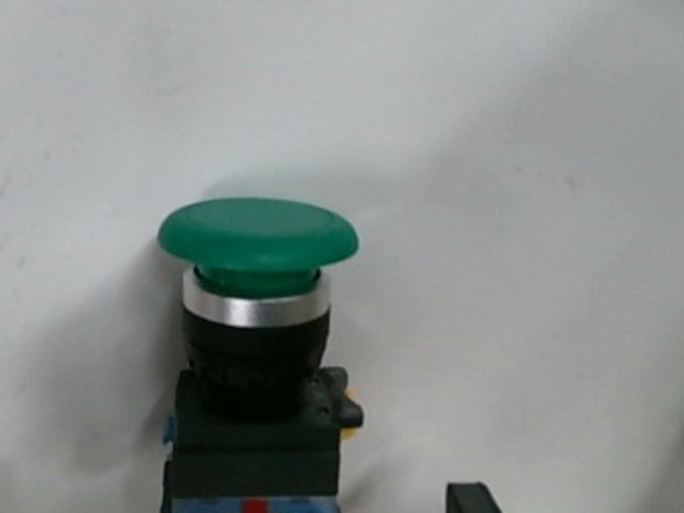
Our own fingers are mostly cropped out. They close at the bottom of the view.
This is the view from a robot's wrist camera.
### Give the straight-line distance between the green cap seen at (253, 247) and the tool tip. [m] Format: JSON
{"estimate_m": 0.057}

